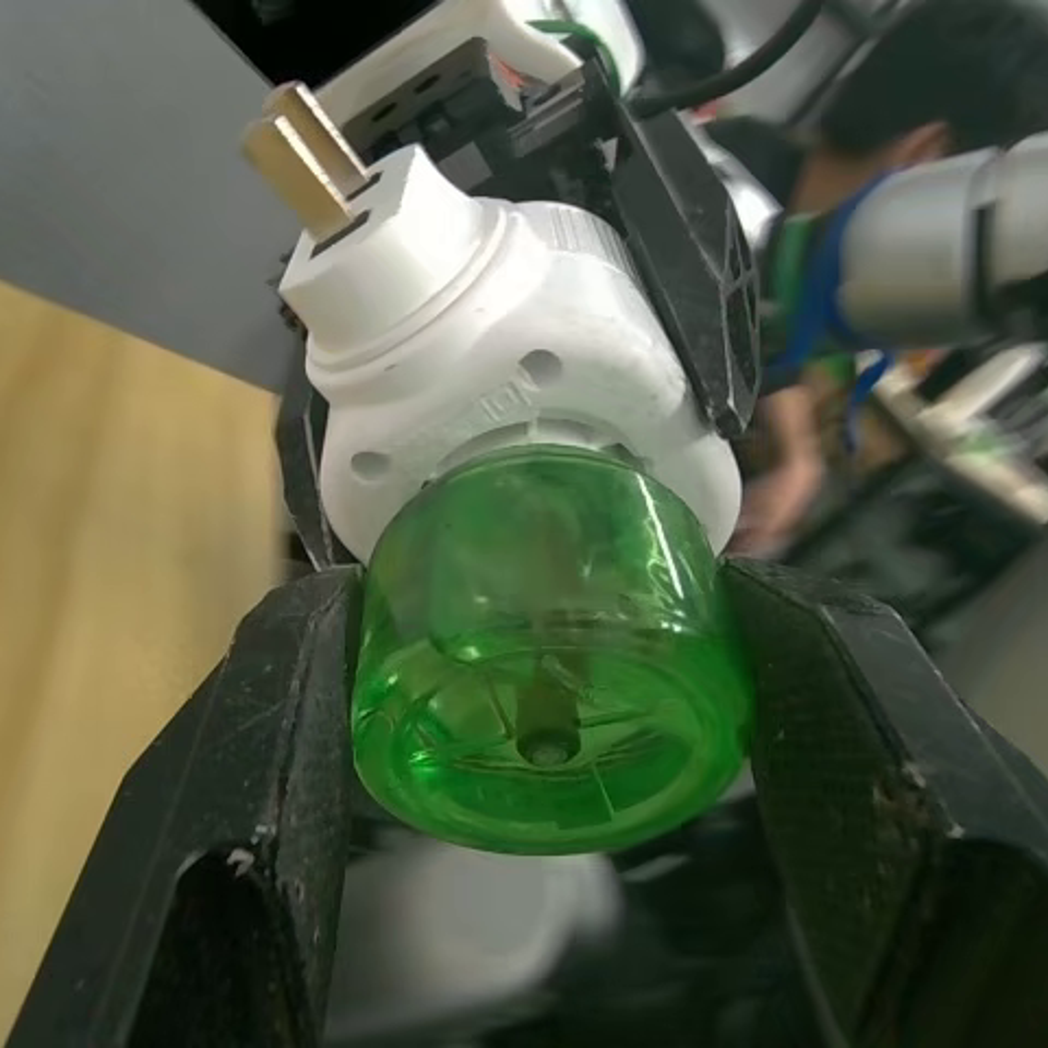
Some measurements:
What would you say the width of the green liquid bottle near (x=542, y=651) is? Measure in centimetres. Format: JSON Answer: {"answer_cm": 3.9}
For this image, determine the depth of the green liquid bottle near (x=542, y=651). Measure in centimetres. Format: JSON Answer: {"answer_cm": 8.4}
